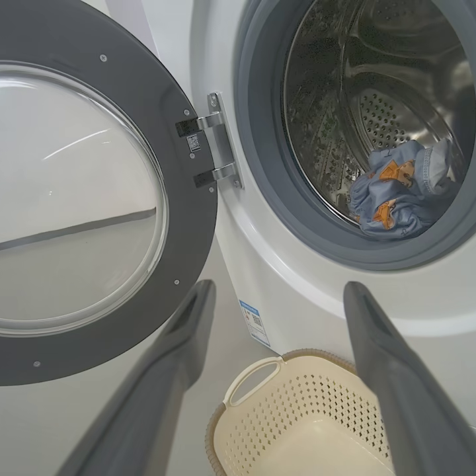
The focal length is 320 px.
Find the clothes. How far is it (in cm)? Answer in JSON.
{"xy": [400, 192], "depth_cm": 39.3}
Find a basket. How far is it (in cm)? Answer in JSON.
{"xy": [296, 423], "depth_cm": 57.0}
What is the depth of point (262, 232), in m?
0.539
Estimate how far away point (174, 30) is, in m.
0.421
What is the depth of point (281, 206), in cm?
47.7
